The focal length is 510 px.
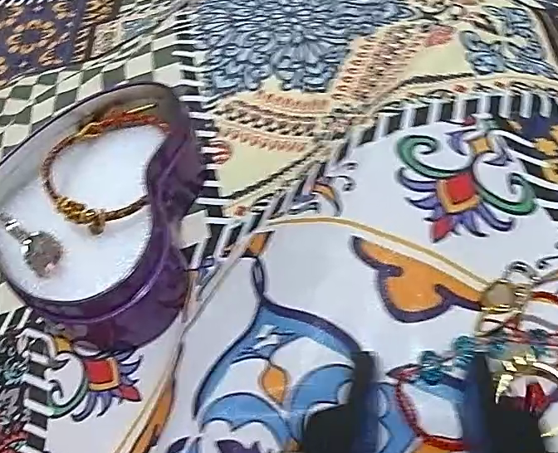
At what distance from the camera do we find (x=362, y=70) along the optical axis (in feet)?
0.70

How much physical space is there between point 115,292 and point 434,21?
176 millimetres

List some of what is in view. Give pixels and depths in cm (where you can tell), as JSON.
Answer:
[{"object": "purple heart-shaped jewelry box", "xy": [107, 238], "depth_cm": 17.1}, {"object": "gold bracelet", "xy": [93, 195]}, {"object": "silver pendant", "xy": [38, 245], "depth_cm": 17.3}]

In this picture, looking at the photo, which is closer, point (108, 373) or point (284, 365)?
point (284, 365)

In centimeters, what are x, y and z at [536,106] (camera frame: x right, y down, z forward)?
(9.8, -4.8, 17.6)

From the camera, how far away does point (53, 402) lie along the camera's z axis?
166 millimetres

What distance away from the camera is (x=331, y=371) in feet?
0.39

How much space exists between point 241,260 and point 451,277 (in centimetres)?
7.2

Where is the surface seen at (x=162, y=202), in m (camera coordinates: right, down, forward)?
(-0.041, -0.008, 0.176)

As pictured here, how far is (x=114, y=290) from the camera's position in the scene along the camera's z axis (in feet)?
0.50

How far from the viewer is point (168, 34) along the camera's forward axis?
0.26 metres

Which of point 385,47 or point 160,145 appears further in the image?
point 385,47

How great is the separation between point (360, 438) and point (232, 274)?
0.299 feet

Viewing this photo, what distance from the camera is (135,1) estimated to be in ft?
1.26

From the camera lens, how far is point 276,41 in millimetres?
245

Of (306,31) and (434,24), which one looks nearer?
(434,24)

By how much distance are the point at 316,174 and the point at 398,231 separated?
0.05 metres

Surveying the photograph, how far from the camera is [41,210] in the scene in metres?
0.18
